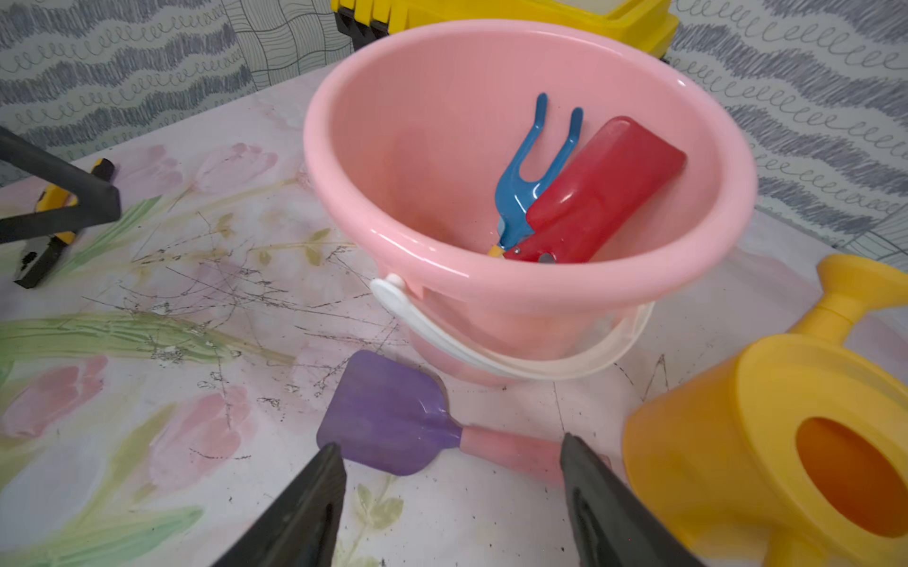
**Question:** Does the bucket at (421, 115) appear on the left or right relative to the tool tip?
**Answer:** left

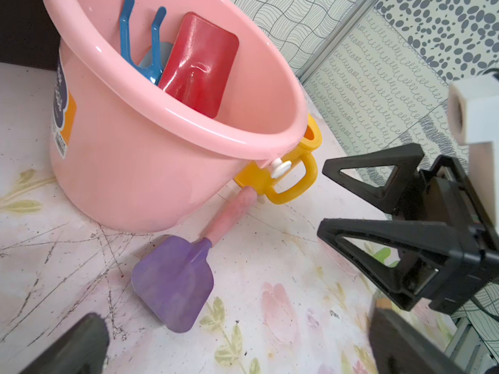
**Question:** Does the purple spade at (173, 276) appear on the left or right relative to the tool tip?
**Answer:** left

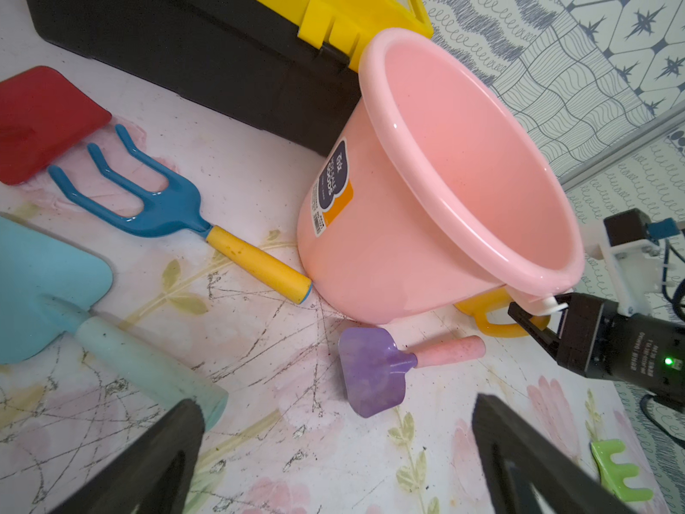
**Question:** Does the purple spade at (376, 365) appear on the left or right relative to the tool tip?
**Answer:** right

